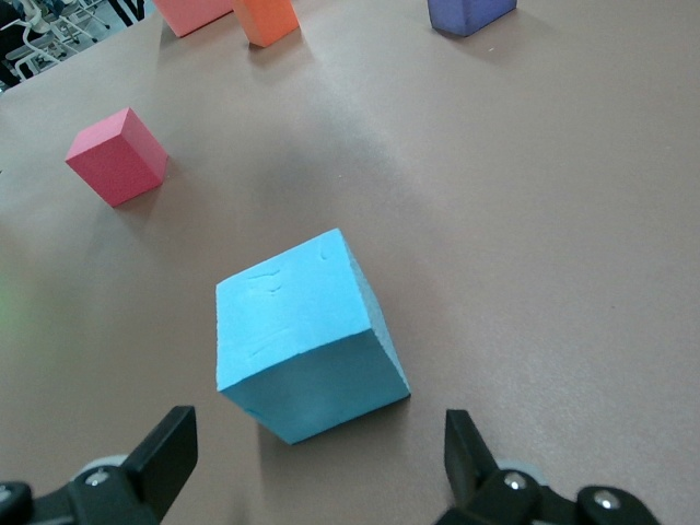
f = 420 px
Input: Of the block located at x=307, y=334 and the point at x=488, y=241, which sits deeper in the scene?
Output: the point at x=488, y=241
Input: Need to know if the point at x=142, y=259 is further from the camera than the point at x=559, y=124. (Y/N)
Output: Y
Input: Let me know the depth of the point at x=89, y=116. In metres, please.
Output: 0.658m
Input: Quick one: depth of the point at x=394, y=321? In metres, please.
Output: 0.224m
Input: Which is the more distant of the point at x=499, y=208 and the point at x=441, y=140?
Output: the point at x=441, y=140
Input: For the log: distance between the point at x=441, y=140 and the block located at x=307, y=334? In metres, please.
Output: 0.207m
